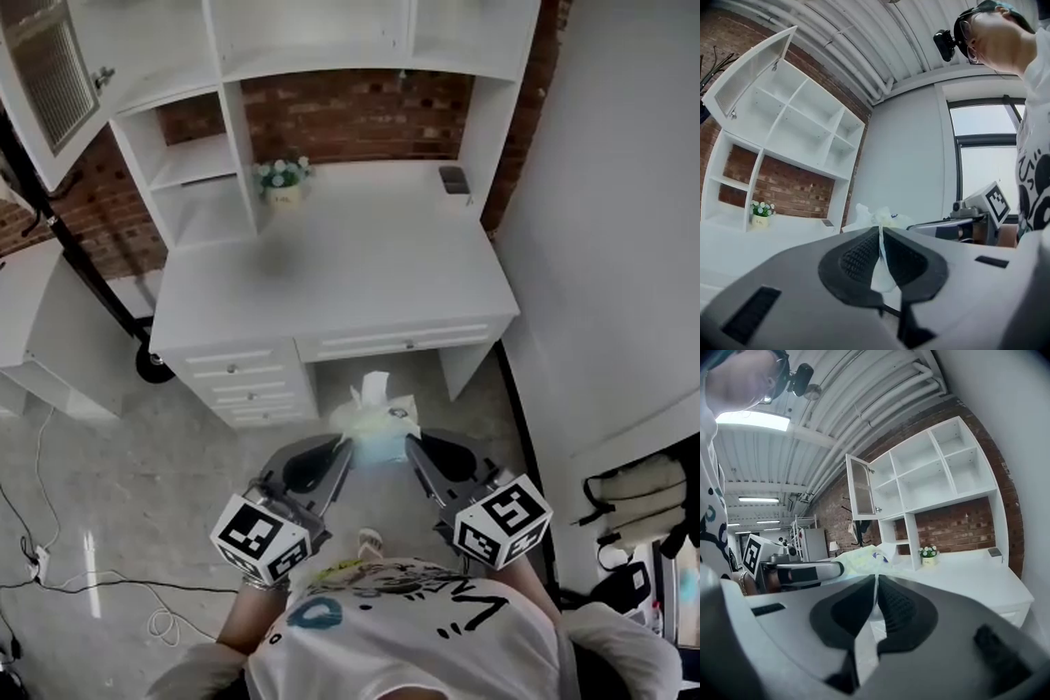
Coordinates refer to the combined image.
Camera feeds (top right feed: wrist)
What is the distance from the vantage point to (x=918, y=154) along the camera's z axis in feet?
3.22

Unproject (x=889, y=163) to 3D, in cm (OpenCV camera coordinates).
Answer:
(16.1, -12.3, 114.4)

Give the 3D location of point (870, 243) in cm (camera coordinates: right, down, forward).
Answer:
(-0.4, 6.3, 8.7)

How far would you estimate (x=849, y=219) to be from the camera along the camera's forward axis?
1241 millimetres

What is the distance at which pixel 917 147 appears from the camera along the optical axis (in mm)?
1006

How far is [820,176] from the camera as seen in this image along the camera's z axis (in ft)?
3.40

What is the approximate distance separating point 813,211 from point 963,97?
2424mm

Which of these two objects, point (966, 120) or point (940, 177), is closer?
point (940, 177)

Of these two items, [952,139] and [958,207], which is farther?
[952,139]

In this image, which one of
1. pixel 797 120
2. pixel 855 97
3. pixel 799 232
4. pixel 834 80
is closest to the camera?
pixel 797 120

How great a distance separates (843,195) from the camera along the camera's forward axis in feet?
3.12

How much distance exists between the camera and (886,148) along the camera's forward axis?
1244 mm

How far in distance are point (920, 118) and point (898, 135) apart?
32.9 cm

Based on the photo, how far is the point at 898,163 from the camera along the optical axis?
1.08 metres

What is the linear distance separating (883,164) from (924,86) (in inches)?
53.53

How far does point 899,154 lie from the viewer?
3.640 ft

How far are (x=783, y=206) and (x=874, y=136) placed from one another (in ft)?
4.38
